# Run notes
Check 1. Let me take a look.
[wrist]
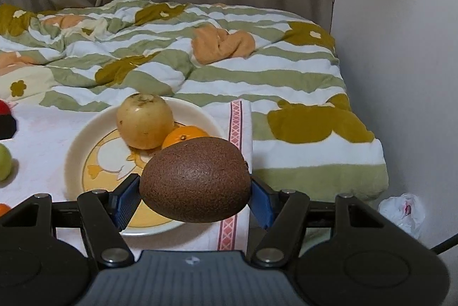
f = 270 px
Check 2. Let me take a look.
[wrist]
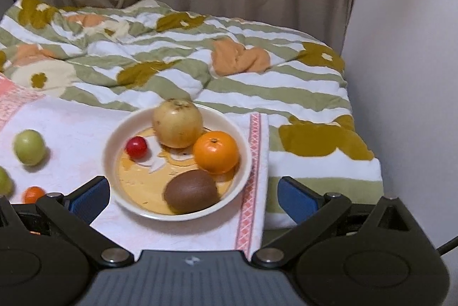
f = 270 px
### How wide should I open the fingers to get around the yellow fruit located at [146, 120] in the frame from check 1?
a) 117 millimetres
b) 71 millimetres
b) 71 millimetres

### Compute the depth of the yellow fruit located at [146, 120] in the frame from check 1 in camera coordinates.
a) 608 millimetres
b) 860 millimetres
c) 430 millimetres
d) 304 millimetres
d) 304 millimetres

